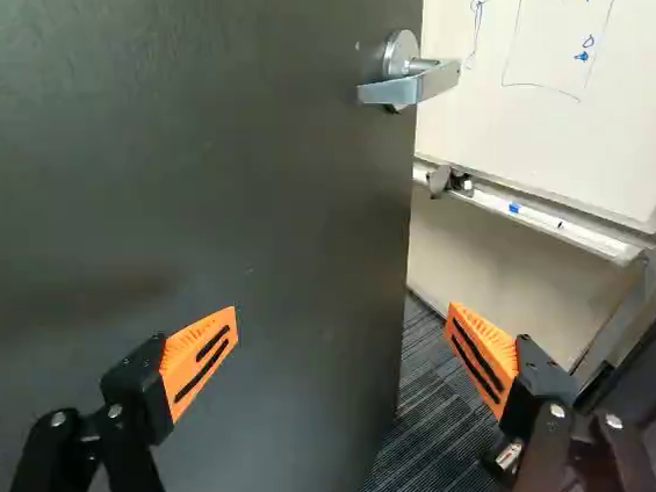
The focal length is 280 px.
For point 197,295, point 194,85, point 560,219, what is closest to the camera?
point 194,85

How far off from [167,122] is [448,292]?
1.24 meters

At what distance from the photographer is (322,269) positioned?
328mm

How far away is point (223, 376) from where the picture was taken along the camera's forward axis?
24.6 cm

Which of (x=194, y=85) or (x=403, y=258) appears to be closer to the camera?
(x=194, y=85)

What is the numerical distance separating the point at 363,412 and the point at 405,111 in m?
0.61

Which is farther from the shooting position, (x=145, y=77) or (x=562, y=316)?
(x=562, y=316)

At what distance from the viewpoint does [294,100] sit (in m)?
0.23

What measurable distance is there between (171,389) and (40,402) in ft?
0.31

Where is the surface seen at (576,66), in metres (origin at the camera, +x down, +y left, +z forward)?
(-0.337, -0.466, 0.493)

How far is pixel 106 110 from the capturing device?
0.451 ft

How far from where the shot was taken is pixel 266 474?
0.35 m

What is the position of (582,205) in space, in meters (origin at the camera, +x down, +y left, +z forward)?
(-0.085, -0.534, 0.557)

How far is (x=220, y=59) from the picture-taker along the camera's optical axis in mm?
174

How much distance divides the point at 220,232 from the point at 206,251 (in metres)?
0.02

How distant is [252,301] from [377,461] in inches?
34.15

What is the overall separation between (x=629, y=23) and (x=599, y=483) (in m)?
0.68

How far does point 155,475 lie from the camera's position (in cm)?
8.4

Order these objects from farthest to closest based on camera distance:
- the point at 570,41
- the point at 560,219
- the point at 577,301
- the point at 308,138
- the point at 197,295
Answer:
the point at 577,301
the point at 560,219
the point at 570,41
the point at 308,138
the point at 197,295

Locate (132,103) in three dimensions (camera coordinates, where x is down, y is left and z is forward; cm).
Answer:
(-7.4, 10.1, 14.5)

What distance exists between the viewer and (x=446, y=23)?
0.69m

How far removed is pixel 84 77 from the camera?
12.8 cm
